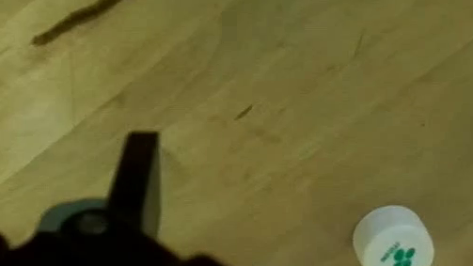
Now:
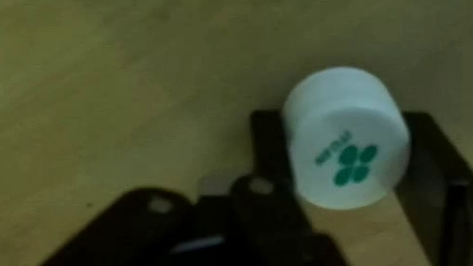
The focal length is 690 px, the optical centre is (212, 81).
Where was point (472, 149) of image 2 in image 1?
[452, 249]
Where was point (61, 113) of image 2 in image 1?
[212, 248]
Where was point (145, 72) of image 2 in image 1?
[259, 222]
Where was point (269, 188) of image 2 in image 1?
on the gripper
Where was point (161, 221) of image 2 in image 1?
on the gripper
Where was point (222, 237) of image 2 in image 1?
on the gripper
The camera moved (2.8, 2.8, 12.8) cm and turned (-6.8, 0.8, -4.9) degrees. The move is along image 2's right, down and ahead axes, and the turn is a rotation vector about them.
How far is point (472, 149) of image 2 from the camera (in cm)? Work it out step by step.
In image 1: (452, 249)
Lens distortion: small
With the camera's turn undone = (452, 249) rotated by (6.8, -0.8, 4.9) degrees = (425, 183)
Shift in x = 425 − 472 = -47 px
Pixels from centre = 425 − 212 = 213 px
Depth = (focal length × move right − pixels from centre × move ahead) ÷ shift = (690 × 2.8 − 213 × 12.8) ÷ (-47) = (1932 − 2726.4) ÷ (-47) = -794.4 ÷ (-47) = 16.9 cm
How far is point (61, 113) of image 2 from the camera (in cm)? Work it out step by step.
In image 1: (212, 248)
Lens distortion: small
With the camera's turn undone = (212, 248) rotated by (6.8, -0.8, 4.9) degrees = (192, 162)
Shift in x = 192 − 61 = 131 px
Pixels from centre = 192 − 212 = -20 px
Depth = (focal length × move right − pixels from centre × move ahead) ÷ shift = (690 × 2.8 − (-20) × 12.8) ÷ 131 = (1932 − (-256)) ÷ 131 = 2188 ÷ 131 = 16.7 cm
